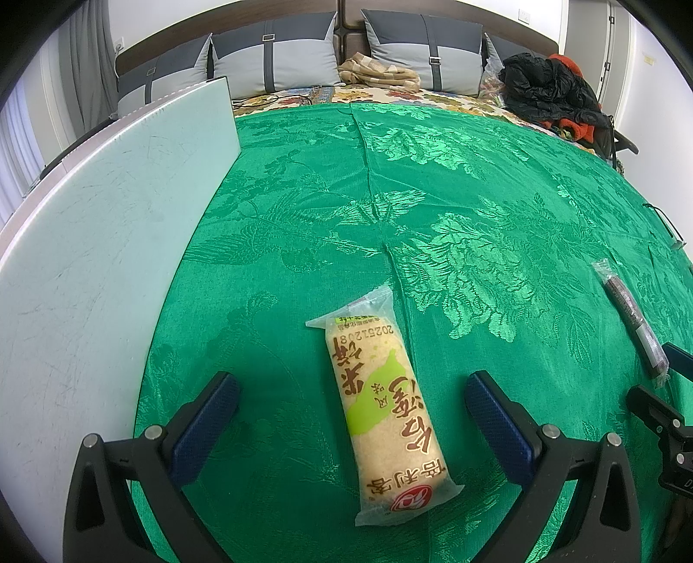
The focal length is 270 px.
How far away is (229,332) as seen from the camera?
0.130 m

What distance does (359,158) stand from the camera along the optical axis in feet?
0.788

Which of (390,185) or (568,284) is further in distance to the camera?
(390,185)

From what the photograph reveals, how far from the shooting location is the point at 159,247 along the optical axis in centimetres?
13.7

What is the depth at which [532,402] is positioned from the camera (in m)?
0.103

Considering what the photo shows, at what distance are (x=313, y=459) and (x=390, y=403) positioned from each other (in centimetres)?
4.0

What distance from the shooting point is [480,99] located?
0.880 metres

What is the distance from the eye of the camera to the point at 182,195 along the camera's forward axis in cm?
15.9

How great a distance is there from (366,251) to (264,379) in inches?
3.73

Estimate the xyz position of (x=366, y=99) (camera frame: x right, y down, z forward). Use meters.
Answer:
(0.051, -0.631, 0.684)

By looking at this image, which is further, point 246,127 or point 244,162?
point 246,127

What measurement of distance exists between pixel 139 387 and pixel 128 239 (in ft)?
0.270

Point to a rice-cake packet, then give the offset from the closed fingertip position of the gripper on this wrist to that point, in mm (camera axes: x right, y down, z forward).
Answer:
(383, 411), offset (13, 7, -39)

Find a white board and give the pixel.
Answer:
(108,225)

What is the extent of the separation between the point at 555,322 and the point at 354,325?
0.126m

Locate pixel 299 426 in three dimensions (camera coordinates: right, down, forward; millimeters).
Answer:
(-22, 55, 103)

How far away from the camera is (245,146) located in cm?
27.9

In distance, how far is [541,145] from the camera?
33.9 cm

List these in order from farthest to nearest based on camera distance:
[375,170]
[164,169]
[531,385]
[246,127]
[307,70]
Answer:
[307,70], [246,127], [375,170], [164,169], [531,385]
